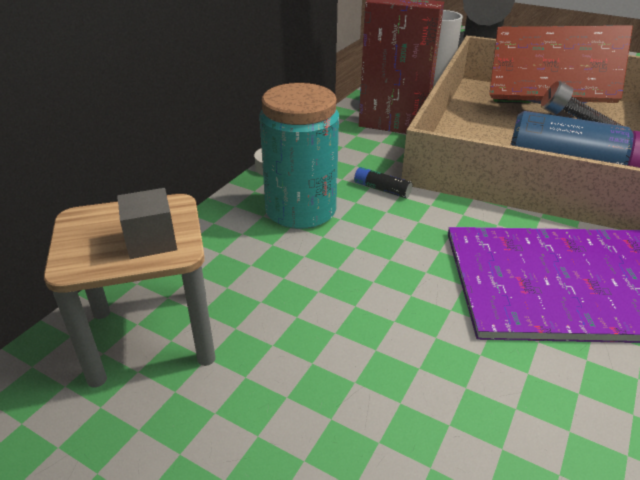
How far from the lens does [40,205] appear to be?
80.9 centimetres

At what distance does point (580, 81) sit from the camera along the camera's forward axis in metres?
0.77

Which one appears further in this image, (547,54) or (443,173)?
(547,54)

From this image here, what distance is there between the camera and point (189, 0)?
94.4cm

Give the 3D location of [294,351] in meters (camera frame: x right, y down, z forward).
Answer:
(-0.022, 0.096, 0.475)

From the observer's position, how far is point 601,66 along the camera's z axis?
0.75 metres

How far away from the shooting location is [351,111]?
0.88 meters

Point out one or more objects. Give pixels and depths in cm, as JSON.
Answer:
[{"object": "box", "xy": [398, 61], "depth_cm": 75.5}]

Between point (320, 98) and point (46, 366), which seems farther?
point (320, 98)

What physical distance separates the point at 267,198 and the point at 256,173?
0.11 metres

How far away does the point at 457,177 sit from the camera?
663 millimetres

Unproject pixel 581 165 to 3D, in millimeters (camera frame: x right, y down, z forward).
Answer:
(284, -81, 599)

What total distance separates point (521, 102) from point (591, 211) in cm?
33.1

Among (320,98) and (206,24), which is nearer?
(320,98)

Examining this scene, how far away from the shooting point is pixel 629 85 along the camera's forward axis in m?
0.89

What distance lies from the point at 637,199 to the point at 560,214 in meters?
0.08

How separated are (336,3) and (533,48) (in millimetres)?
733

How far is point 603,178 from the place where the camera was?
0.60 m
